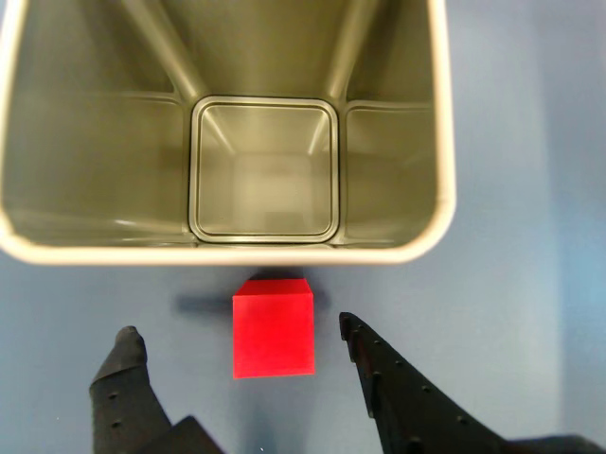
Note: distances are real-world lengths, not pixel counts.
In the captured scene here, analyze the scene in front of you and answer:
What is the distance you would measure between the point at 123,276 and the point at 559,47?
0.332 m

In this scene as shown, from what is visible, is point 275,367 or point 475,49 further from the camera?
point 475,49

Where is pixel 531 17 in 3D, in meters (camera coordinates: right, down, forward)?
(0.165, -0.147, 0.155)

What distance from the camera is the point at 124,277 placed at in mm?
142

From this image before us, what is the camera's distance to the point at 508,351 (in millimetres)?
152

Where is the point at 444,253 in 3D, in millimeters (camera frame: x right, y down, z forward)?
(97, 17, 152)

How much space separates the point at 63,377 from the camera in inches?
5.43

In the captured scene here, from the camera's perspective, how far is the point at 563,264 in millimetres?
155

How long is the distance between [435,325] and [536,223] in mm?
98

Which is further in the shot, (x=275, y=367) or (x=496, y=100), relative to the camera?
(x=496, y=100)

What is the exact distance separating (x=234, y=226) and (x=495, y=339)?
0.186 m

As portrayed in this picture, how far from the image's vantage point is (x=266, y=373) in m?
0.107

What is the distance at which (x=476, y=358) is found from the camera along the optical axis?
0.495 ft

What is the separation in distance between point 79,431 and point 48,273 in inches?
3.92

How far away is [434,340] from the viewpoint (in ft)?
0.493

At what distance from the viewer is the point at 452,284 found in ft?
0.497
